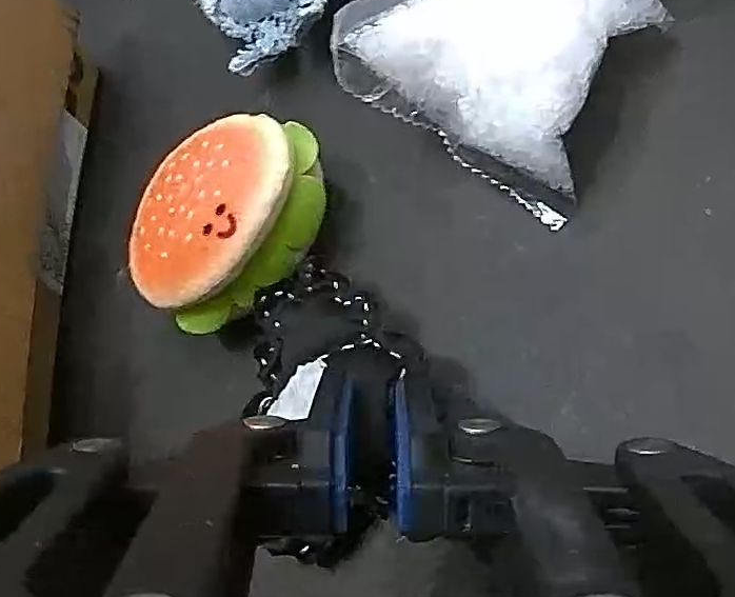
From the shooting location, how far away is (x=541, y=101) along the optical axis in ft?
0.545

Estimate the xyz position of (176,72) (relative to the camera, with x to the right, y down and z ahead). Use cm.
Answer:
(-7.0, -8.1, 27.0)

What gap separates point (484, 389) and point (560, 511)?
92 millimetres

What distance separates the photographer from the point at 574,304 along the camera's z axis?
0.168 metres

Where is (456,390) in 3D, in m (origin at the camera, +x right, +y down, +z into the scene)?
(0.020, 0.020, 0.173)

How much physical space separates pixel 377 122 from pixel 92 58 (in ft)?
0.531

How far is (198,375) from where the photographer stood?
21.1 centimetres

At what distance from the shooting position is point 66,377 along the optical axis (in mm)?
238

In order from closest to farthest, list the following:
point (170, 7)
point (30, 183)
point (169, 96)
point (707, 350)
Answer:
point (707, 350)
point (30, 183)
point (169, 96)
point (170, 7)

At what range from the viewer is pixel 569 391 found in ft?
0.529

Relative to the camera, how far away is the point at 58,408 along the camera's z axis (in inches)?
9.25

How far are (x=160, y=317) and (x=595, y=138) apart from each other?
0.432 ft

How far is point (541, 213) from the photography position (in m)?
0.179

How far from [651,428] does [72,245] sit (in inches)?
7.90

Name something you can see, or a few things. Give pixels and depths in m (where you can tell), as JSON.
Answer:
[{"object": "black tray", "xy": [724, 305], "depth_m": 0.151}, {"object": "small black toy", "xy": [330, 347]}, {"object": "burger plush", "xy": [224, 221], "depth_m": 0.186}]

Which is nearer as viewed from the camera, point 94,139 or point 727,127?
point 727,127

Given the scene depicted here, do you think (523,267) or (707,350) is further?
(523,267)

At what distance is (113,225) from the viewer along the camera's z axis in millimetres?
255
